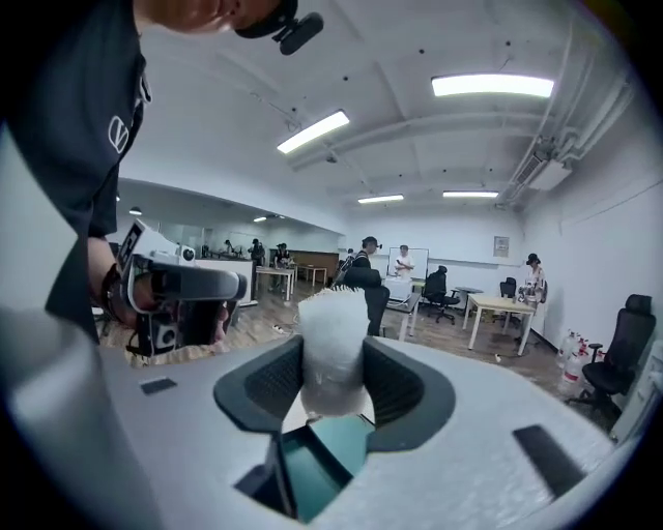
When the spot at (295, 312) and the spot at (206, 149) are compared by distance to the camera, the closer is the spot at (206, 149).
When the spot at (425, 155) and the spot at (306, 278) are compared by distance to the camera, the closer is the spot at (425, 155).
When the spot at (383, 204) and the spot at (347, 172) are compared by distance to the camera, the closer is the spot at (347, 172).
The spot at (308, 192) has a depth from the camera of 4.31 m.
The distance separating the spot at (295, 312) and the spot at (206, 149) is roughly 3.71 m.
